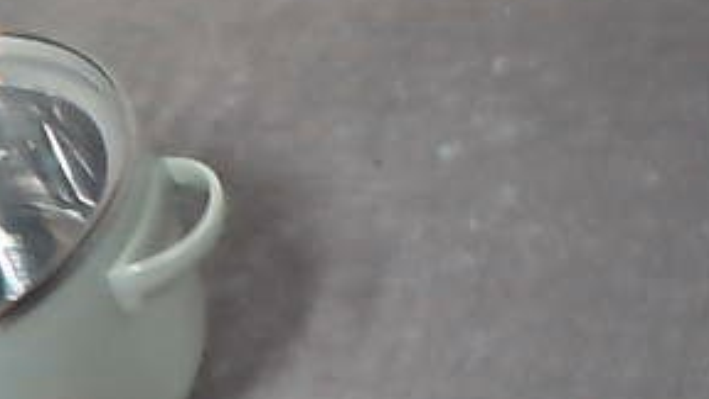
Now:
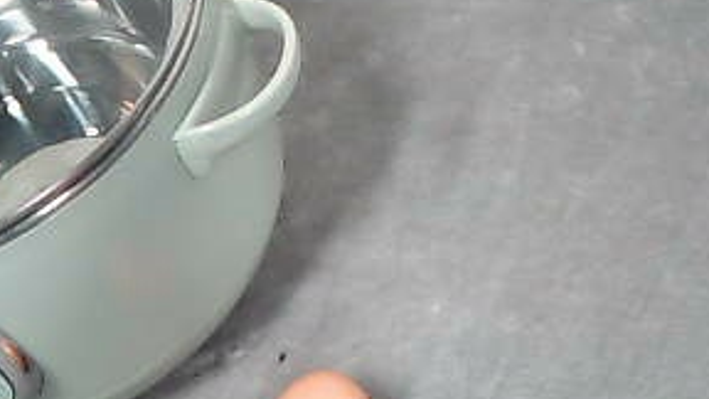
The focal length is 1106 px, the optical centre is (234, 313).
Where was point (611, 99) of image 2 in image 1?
[503, 266]
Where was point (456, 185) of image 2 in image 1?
[366, 341]
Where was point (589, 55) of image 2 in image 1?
[482, 229]
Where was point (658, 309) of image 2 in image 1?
out of view
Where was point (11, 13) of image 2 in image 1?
out of view
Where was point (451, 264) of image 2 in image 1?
out of view
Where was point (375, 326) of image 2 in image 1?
out of view
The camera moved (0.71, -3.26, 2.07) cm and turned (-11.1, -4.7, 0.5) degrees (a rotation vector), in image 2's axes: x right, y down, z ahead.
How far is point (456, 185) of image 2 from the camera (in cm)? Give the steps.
In image 1: (366, 341)
Lens distortion: small
Without the rotation = (366, 341) rotated by (11.1, 4.7, -0.5) degrees = (461, 122)
Parallax in y = 122 - 185 = -63 px
Pixels from centre = 122 - 313 = -191 px
Depth = (focal length × move down - pixels from centre × move ahead) / parallax = (1106 × (-3.26) - (-191) × 2.07) / (-63) = (-3605.56 - (-395.37)) / (-63) = -3210.19 / (-63) = 51.0 cm
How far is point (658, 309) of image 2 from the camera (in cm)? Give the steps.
In image 1: out of view, so can't triangulate
Estimated depth ≈ 44.0 cm
